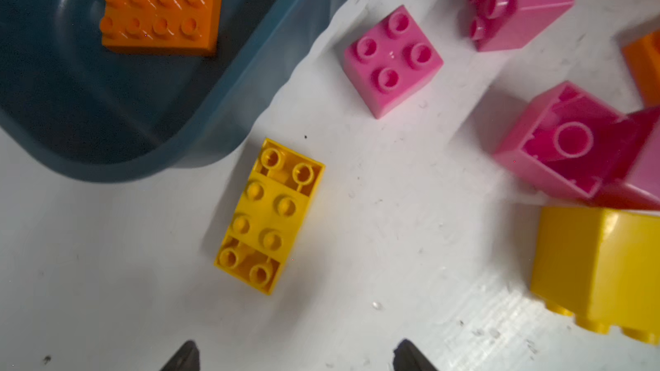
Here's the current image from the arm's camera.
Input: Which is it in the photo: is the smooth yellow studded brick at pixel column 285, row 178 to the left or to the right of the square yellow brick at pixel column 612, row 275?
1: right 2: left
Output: 2
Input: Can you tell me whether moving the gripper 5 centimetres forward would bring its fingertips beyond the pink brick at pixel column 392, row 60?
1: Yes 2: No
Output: 2
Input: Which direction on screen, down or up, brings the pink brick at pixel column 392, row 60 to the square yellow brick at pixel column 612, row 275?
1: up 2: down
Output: 2
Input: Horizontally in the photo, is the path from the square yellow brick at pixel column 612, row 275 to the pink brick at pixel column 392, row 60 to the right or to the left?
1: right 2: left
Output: 2
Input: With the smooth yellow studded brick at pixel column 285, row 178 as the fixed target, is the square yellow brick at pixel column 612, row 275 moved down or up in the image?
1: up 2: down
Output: 1
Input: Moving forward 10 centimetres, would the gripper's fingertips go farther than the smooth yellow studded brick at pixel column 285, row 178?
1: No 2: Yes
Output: 2
